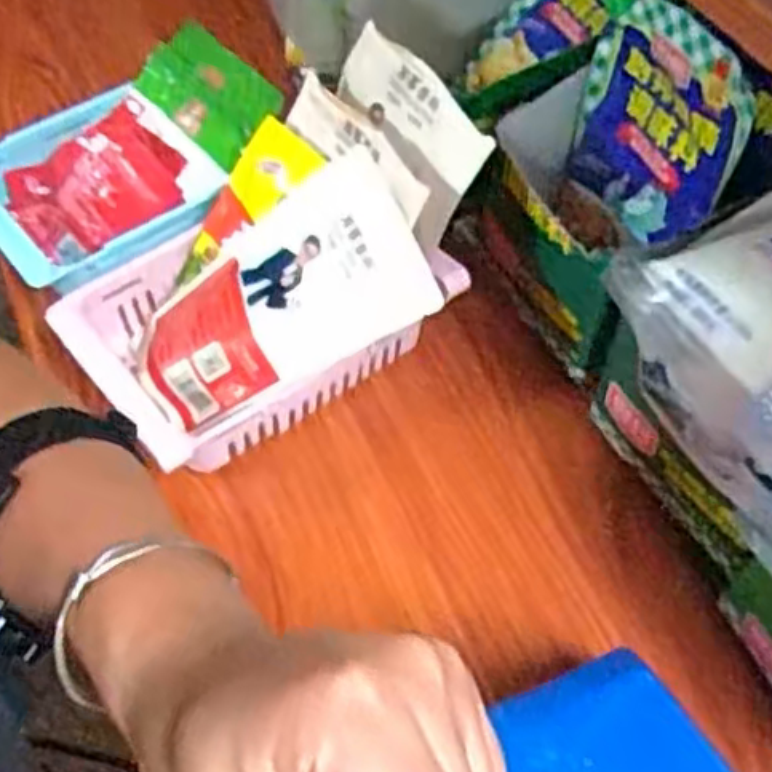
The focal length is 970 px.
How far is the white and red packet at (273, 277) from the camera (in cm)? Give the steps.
Edge pixels: (140, 382), (417, 241)
True size: about 19.2 cm
Size in pixels = sqrt((417 - 140)^2 + (382 - 241)^2) = 311 px
Distance from the camera = focal length * true size / size in pixels = 970 * 19.2 / 311 = 59.9 cm
